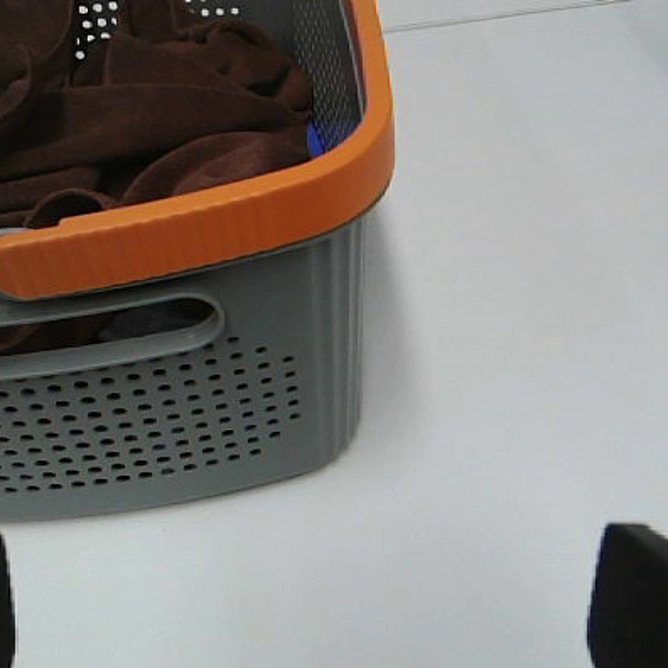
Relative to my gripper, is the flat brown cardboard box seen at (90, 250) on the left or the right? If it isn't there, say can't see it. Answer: can't see it
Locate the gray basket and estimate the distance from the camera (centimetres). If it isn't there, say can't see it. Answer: (120, 424), 35 cm
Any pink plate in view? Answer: no
